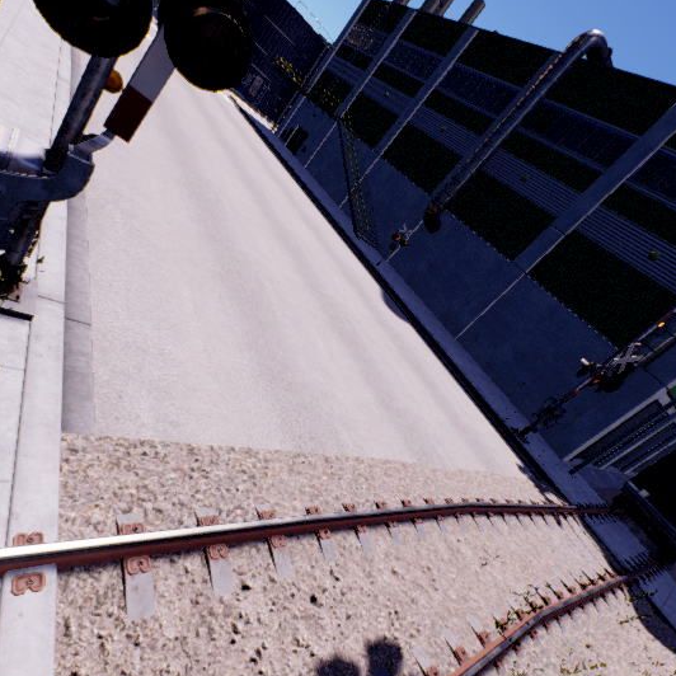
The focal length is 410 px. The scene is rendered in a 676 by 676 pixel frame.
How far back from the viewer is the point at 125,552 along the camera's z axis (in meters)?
3.35

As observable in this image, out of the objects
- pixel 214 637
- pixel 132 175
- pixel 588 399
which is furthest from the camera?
pixel 588 399

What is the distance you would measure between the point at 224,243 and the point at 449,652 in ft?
32.3

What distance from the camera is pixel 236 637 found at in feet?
11.7

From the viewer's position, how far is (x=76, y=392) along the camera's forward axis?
4409 mm

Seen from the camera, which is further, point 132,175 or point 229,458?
point 132,175

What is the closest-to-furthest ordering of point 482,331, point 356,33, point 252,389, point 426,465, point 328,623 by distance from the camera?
point 328,623
point 252,389
point 426,465
point 482,331
point 356,33

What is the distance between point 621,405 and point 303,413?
629 inches

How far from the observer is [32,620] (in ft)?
8.66

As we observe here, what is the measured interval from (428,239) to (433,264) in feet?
6.38

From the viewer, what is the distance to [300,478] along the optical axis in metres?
5.81

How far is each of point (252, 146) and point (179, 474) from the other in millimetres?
27975

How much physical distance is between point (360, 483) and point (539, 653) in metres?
3.93

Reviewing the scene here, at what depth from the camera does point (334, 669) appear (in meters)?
3.99

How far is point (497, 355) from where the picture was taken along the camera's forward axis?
2157 cm

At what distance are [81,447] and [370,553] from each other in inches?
154

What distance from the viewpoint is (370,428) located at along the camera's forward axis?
872 centimetres

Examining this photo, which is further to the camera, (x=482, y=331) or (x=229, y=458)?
(x=482, y=331)

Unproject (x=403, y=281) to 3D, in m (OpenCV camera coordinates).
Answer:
(4.17, -3.66, 26.53)

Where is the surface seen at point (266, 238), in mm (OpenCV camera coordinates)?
(-2509, -3442, 13975)

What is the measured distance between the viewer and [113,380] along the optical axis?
16.3 ft

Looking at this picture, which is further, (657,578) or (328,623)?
(657,578)

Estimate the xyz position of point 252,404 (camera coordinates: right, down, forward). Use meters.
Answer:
(-1.40, 1.08, 6.53)
